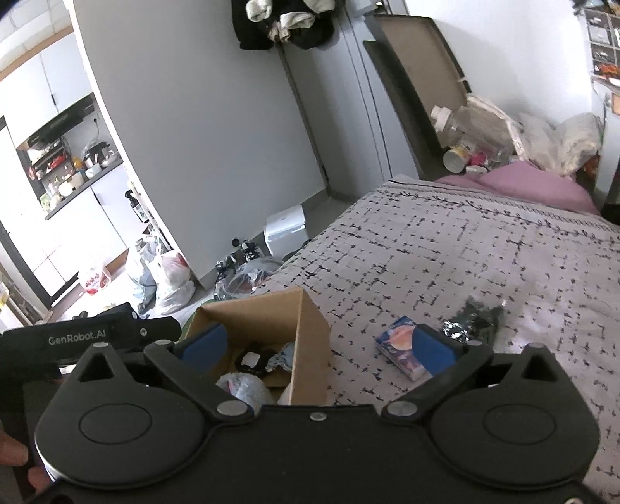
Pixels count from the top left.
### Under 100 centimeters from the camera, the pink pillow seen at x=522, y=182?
yes

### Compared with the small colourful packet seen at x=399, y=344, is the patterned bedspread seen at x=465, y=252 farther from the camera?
yes

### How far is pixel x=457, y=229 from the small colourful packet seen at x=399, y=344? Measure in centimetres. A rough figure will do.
about 24 centimeters

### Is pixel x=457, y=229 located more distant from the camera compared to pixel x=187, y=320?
no

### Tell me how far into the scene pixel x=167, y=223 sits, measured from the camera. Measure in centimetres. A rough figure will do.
about 120 centimeters

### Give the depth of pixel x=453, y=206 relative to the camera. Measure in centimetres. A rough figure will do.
about 48 centimeters

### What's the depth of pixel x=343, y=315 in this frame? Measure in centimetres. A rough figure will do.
about 40 centimeters

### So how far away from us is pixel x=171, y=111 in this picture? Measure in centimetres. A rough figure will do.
about 104 centimeters

